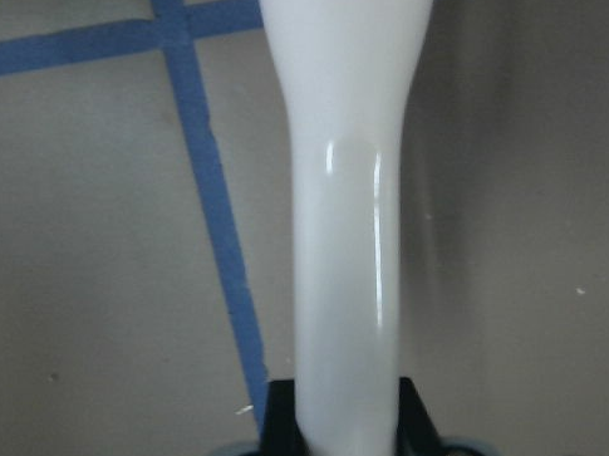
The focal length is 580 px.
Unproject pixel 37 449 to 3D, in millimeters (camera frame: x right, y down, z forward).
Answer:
(-111, 92, 244)

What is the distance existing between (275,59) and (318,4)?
1.7cm

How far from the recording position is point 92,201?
196 mm

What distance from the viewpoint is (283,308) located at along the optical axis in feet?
0.703

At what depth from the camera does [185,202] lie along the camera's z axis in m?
0.197

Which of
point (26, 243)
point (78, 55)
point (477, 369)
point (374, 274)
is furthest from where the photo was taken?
point (477, 369)

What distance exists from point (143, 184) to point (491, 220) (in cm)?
11.8

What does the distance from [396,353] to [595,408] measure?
15.4 centimetres

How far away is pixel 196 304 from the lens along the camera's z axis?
0.214 meters

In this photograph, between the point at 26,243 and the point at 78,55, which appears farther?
the point at 26,243

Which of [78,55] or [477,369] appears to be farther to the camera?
[477,369]

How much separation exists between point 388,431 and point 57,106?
0.454ft

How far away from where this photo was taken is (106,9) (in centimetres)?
17.0

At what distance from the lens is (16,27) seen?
0.172 m

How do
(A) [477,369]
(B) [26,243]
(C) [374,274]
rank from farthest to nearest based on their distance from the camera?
(A) [477,369] > (B) [26,243] > (C) [374,274]

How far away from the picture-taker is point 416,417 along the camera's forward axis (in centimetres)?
13.7

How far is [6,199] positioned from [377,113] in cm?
14.4

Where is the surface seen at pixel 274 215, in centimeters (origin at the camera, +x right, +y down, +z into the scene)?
(-1.0, -0.4, 19.8)

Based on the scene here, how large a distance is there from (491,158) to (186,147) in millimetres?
99

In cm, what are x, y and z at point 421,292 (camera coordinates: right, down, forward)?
(4.2, 2.3, 21.1)

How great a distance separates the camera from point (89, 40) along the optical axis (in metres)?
0.174

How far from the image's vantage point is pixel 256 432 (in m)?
0.239

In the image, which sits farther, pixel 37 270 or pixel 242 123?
pixel 37 270
